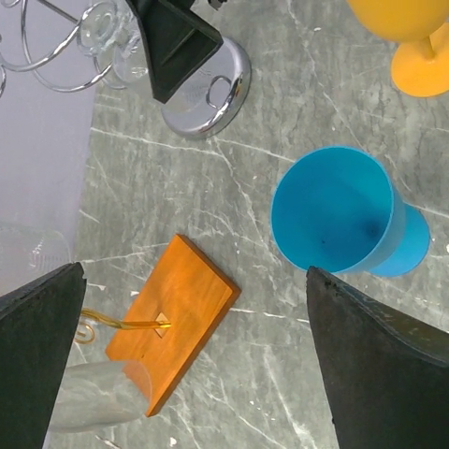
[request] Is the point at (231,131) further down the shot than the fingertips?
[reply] no
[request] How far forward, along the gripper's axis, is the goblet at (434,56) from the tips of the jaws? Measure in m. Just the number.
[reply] 0.294
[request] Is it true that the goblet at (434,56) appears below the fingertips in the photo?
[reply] no
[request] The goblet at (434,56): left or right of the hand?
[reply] right
